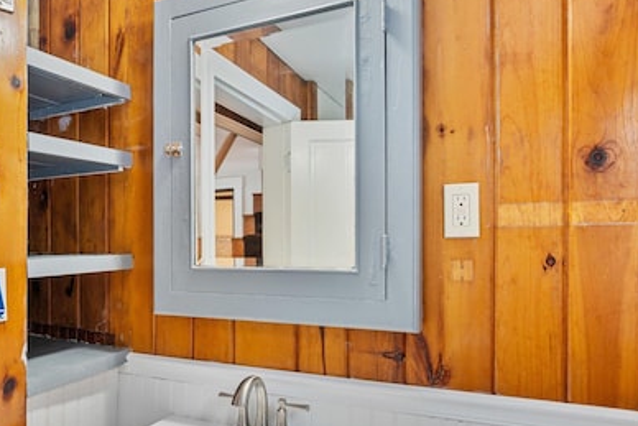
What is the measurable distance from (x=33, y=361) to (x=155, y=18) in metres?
0.97

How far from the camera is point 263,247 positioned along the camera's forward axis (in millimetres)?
1186

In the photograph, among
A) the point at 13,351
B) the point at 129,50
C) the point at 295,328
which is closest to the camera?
the point at 13,351

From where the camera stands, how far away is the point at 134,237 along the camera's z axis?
137 cm

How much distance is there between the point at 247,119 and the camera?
1.22 m

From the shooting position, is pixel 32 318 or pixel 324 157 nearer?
pixel 324 157

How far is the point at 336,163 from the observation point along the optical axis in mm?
1132

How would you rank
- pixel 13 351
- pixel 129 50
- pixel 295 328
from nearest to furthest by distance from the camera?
pixel 13 351, pixel 295 328, pixel 129 50

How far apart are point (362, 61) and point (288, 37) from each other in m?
0.21

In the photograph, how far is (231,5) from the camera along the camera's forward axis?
4.08 ft

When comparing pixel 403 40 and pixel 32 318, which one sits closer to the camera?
pixel 403 40

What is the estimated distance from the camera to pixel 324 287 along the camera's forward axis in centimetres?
111

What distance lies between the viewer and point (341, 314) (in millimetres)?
1089

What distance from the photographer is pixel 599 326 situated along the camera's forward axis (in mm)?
977

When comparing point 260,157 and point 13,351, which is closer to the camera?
point 13,351

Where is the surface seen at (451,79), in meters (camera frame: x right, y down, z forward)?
(0.27, -0.28, 1.10)

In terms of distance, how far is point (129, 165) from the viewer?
1.34 m

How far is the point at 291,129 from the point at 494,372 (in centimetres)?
69

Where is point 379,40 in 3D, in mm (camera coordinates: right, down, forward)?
(123, -369, 1102)

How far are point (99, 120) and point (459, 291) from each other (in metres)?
1.13

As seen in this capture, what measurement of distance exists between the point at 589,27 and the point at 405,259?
21.9 inches

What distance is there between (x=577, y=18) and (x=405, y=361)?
30.0 inches

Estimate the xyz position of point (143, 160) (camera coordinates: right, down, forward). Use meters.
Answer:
(-0.51, -0.15, 1.37)
